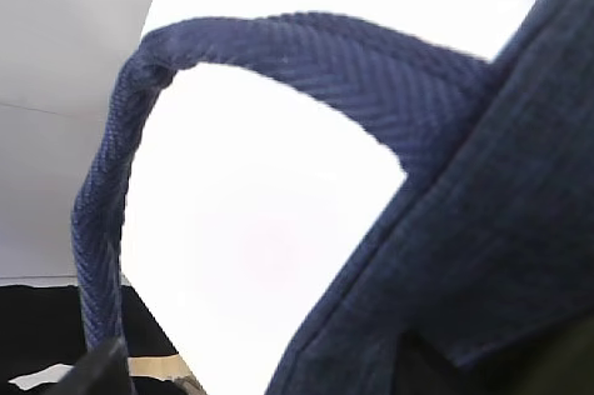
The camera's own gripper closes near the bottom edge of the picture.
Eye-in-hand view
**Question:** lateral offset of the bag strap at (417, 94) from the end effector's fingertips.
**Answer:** right 2.3 cm

